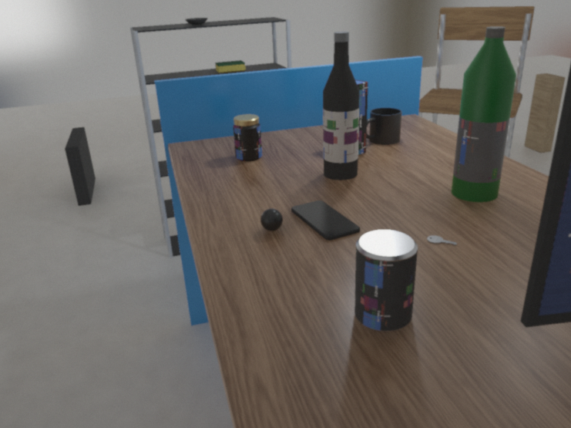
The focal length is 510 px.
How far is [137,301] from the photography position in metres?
1.808

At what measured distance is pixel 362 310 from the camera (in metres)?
0.637

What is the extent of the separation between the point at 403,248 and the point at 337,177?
20.32 inches

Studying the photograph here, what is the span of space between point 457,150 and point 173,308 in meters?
1.157

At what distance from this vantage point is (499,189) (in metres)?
1.027

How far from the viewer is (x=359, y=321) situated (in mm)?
651

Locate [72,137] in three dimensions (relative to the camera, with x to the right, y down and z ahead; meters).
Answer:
(-1.108, -0.397, 2.635)

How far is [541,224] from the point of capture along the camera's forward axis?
0.379 m

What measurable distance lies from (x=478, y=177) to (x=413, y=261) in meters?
0.428

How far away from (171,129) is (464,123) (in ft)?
2.597

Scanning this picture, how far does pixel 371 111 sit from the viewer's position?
1335 millimetres

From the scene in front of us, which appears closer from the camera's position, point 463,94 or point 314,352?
point 314,352

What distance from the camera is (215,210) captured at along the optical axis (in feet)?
3.244

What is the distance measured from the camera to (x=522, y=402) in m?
0.527

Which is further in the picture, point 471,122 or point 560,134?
point 471,122

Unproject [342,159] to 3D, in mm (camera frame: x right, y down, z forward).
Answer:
(122, -117, 1086)

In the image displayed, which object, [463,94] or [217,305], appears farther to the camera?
[463,94]

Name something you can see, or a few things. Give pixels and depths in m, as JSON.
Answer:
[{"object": "phone", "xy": [325, 220], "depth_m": 0.913}, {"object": "bottle", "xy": [340, 115], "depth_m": 1.046}, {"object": "can", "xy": [384, 280], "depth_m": 0.600}, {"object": "ball", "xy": [271, 220], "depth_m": 0.877}]
